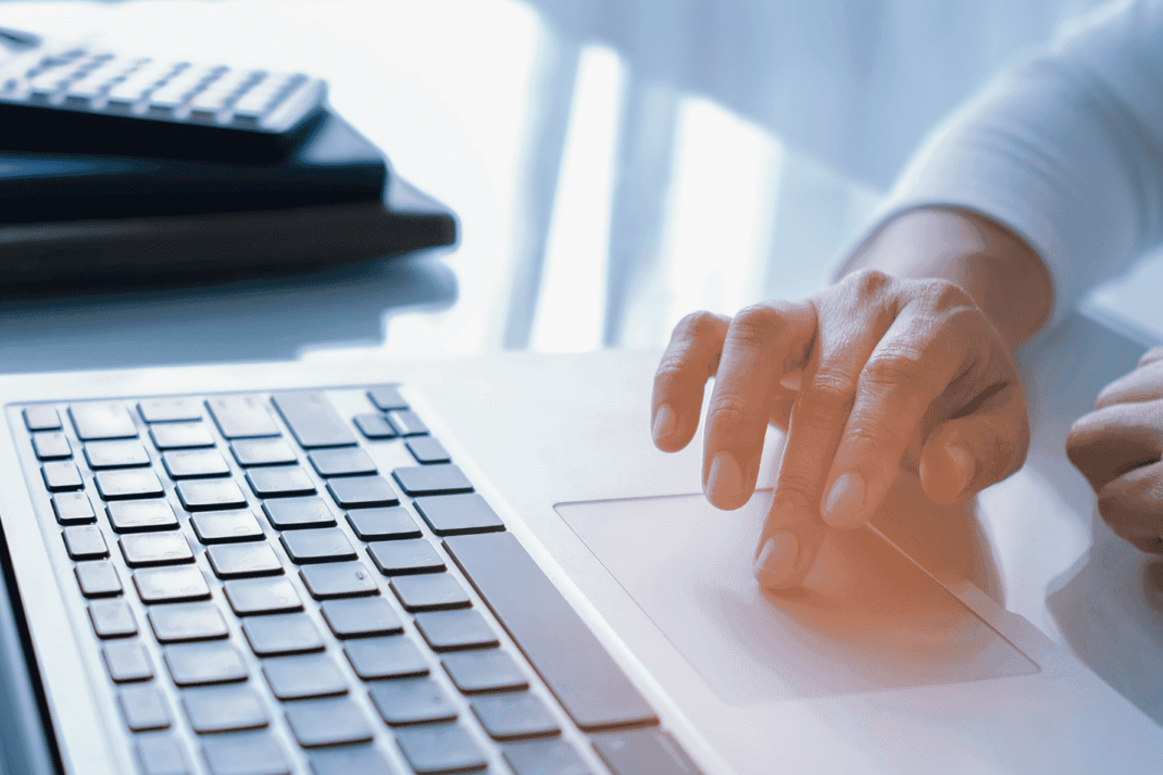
Q1. How far away does the black calculator sit from the point where this was shot? Use a full sentence.
A1. The depth of the black calculator is 61.4 cm.

Q2. What would a ruler say the laptop touchpad is, lengthwise? Use a full sentence.
A2. In real life, the laptop touchpad is about 9.9 cm long.

Q3. how far apart the spacebar key near <551, 634> and the black calculator near <63, 87>
Use a full sentence.
A3. A string stretched from the spacebar key near <551, 634> to the black calculator near <63, 87> would measure 30.2 cm.

